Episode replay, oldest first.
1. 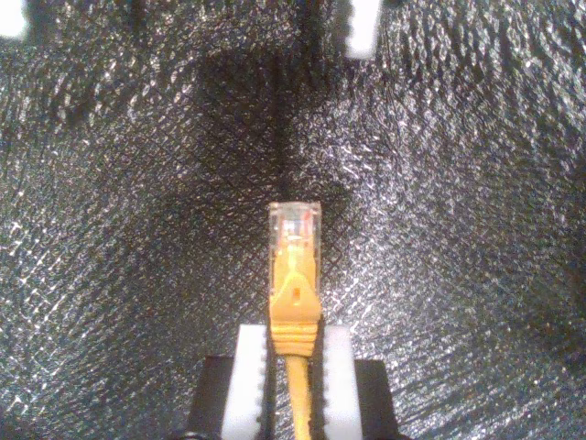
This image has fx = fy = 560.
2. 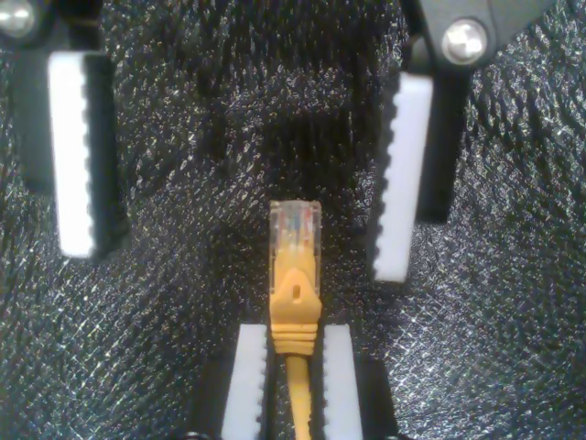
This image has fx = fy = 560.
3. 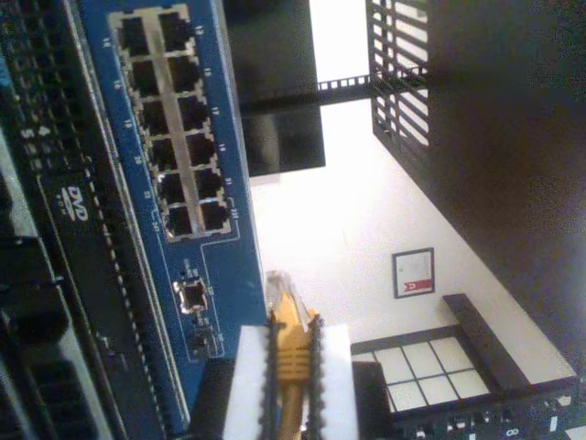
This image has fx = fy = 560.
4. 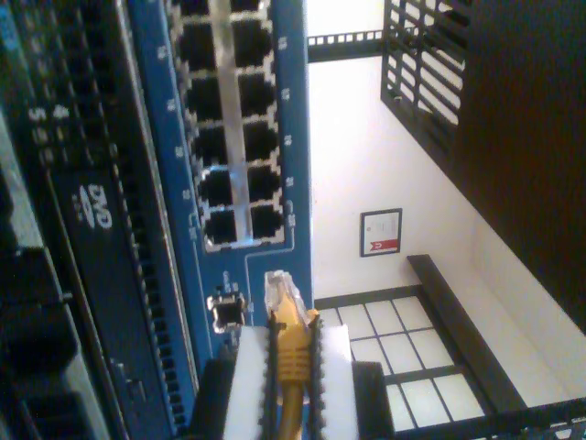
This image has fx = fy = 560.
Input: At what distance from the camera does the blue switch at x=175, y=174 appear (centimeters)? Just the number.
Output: 16.4
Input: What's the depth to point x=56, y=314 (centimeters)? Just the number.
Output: 16.8
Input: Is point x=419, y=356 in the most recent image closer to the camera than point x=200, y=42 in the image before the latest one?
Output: No.
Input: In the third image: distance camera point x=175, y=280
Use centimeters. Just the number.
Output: 23.6
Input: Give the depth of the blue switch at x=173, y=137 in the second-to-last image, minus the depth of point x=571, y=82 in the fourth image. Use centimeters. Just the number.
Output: -7.2
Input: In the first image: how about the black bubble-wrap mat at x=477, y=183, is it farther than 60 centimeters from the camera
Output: No.
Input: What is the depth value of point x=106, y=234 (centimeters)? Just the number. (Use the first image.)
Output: 36.5
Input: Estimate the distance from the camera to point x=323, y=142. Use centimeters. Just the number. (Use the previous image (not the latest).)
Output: 280.4
